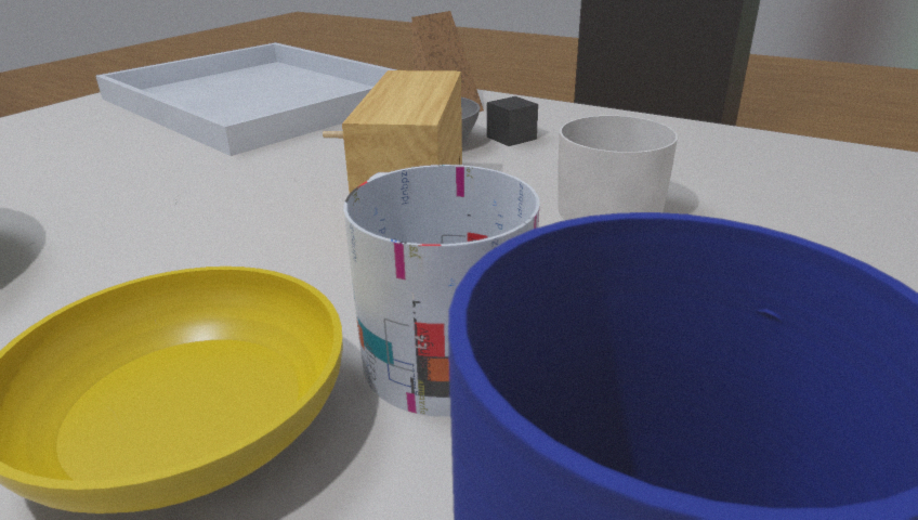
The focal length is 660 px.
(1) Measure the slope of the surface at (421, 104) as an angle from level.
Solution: 0°
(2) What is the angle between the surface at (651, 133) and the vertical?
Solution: 1°
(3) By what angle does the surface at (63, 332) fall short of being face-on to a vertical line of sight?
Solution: 75°
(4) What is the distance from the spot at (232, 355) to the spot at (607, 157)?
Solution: 0.217 m
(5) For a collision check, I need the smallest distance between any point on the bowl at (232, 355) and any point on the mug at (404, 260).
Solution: 0.007 m
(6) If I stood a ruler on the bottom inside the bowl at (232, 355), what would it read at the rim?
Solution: 0.025 m
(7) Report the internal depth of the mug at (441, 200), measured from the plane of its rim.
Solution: 0.072 m
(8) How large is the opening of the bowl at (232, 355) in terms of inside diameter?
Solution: 0.117 m
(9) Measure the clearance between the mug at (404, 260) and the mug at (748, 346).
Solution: 0.063 m
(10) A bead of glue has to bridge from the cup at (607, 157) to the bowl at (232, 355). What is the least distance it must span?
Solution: 0.173 m
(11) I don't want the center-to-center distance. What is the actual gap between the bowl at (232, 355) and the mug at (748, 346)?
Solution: 0.070 m
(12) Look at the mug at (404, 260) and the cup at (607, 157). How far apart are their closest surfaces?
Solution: 0.106 m
